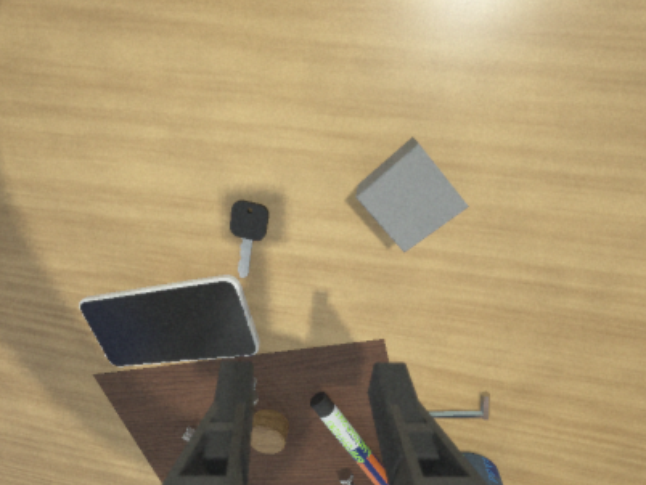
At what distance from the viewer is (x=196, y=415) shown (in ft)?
1.094

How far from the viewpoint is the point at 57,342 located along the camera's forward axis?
321mm

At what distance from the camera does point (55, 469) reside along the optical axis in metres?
0.399

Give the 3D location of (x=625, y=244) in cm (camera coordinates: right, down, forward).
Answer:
(17.5, 0.5, 24.1)

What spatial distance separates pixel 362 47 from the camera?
21.9cm

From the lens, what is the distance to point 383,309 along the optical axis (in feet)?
0.893

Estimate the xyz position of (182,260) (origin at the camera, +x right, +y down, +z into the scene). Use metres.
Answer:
(-0.111, 0.016, 0.276)

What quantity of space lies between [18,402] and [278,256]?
0.361 meters

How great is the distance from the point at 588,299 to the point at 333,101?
0.669 feet

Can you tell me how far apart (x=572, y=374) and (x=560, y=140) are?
0.542ft

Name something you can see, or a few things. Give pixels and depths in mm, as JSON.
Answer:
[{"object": "bolt", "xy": [346, 479], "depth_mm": 323}, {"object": "phone", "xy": [172, 321], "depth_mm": 287}, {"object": "hex key", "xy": [466, 413], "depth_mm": 292}, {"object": "cylinder", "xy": [269, 431], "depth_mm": 299}, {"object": "block", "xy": [410, 196], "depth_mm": 209}, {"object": "marker", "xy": [351, 440], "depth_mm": 301}]

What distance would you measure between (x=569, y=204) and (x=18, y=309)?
1.438 ft

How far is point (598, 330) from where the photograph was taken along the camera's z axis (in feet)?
0.856

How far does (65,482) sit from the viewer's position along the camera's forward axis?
40.6cm

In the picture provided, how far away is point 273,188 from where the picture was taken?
25.0 cm
